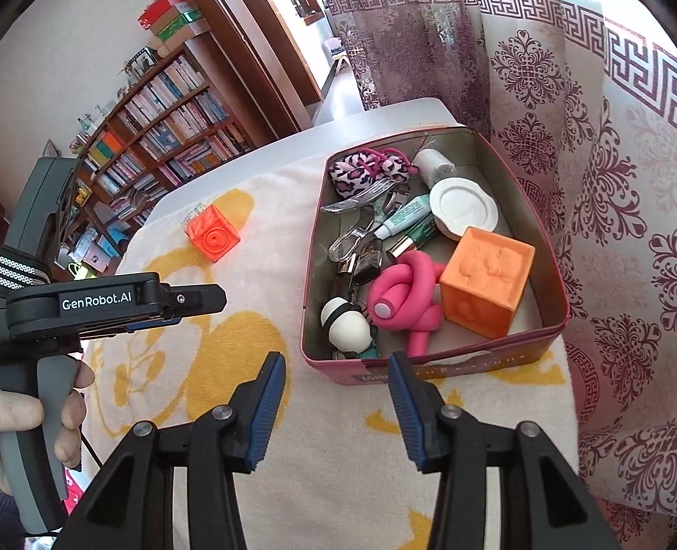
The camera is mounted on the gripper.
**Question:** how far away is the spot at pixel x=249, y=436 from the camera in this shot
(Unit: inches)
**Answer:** 2.7 inches or so.

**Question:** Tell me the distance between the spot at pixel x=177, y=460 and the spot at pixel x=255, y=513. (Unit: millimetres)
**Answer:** Around 177 millimetres.

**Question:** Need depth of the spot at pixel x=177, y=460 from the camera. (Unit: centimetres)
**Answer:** About 5.8 centimetres.

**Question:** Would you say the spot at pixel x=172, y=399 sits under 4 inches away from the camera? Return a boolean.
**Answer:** False

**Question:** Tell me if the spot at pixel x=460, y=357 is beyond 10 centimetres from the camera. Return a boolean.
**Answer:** True

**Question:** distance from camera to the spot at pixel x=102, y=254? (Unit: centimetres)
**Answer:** 233.9 centimetres from the camera.

